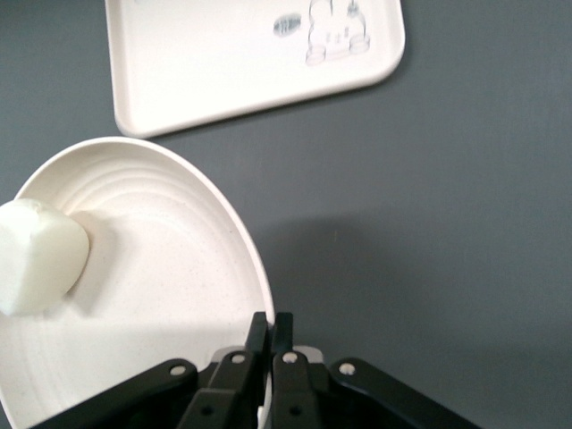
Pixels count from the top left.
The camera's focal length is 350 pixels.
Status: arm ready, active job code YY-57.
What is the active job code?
YY-57

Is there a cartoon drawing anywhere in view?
Yes, there is a cartoon drawing in view.

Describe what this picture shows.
A black gripper is at the rim of a round, off-white plate with a smooth white object on it, and a pale rectangular tray lies nearby on a grey surface.

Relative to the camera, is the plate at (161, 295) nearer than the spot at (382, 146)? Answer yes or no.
Yes.

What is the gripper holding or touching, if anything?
Its fingers appear to be closed on the rim of the round plate.

